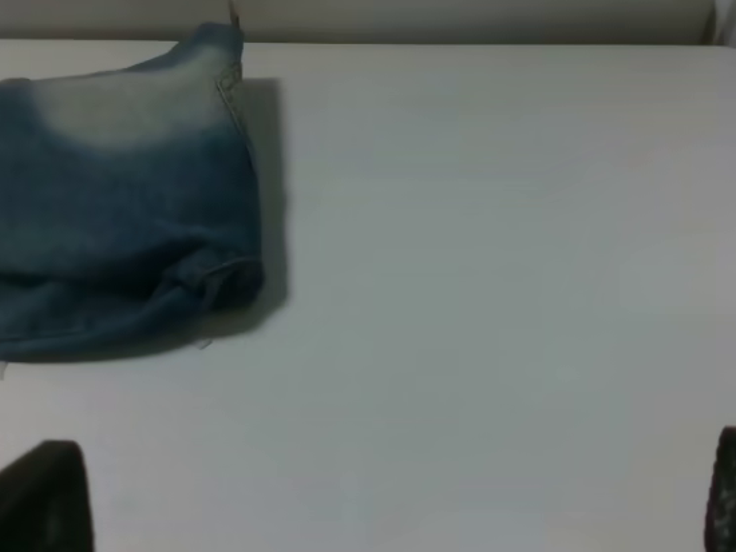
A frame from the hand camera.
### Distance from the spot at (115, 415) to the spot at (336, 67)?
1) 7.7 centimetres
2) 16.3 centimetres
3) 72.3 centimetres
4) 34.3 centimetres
4

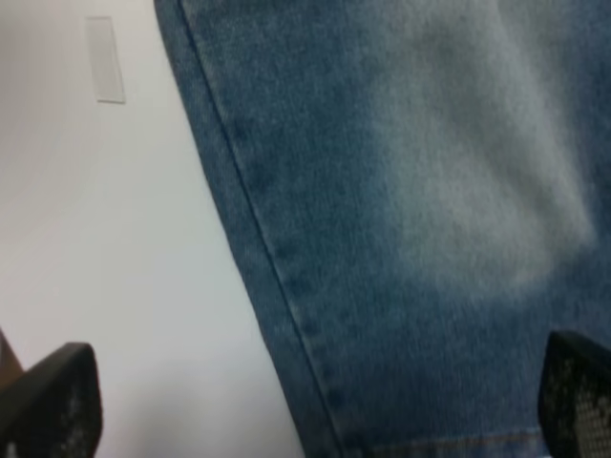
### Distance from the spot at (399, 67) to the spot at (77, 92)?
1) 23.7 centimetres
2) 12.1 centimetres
2

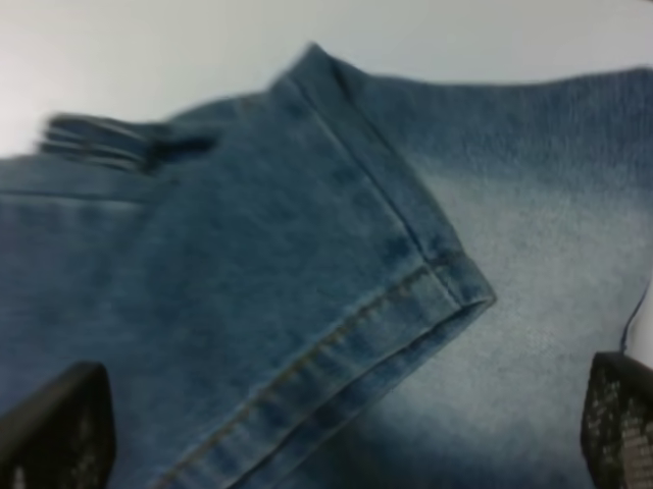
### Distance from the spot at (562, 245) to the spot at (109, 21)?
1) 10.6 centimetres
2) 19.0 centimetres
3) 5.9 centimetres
2

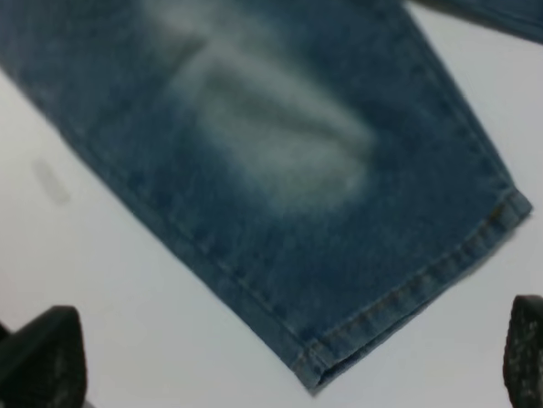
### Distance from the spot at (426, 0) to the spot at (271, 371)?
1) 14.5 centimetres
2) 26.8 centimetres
2

